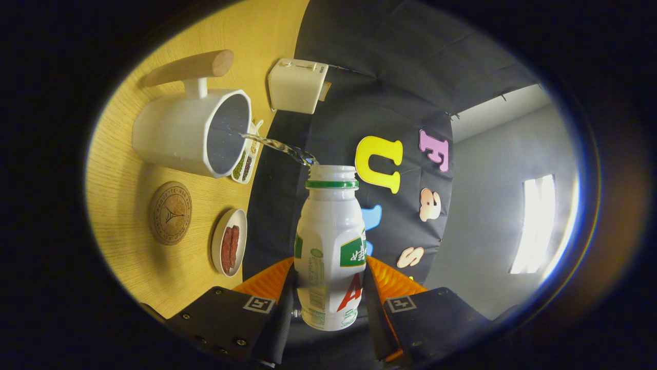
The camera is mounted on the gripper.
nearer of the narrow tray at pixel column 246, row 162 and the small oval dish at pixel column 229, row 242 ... The small oval dish.
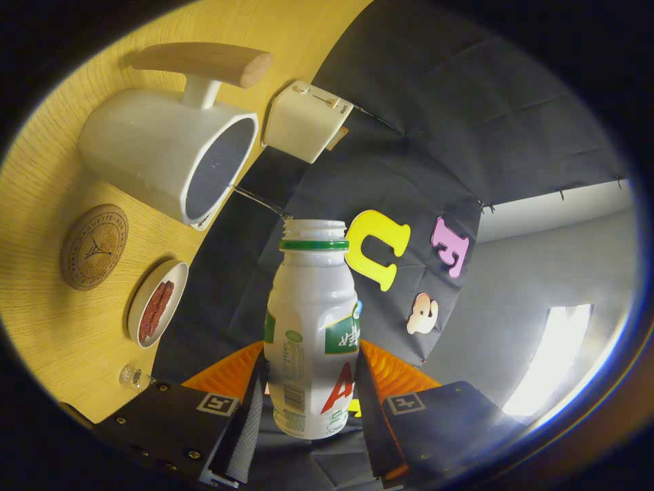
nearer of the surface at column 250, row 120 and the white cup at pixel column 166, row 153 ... The white cup at pixel column 166, row 153.
